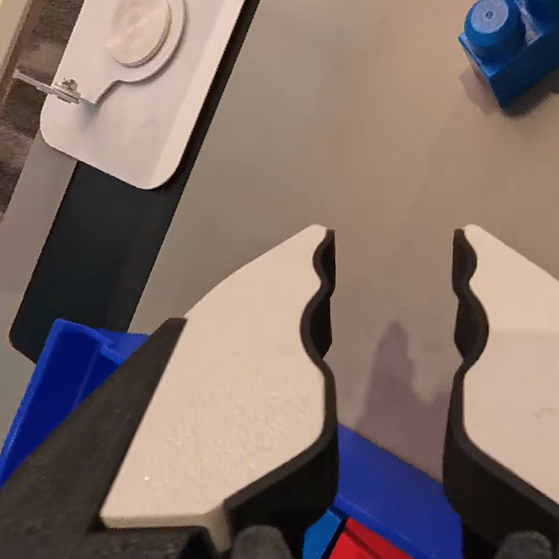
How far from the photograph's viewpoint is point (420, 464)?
0.915 ft

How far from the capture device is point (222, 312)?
101 millimetres

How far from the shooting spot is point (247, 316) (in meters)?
0.098

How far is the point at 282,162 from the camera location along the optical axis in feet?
1.157

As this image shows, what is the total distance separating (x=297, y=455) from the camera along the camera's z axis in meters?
0.072

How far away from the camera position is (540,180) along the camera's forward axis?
0.833 feet

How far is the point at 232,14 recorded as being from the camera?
384mm

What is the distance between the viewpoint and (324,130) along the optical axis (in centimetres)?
33.6

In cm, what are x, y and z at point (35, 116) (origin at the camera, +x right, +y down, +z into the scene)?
(-71.1, -51.1, 180.5)

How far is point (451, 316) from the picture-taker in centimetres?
27.6
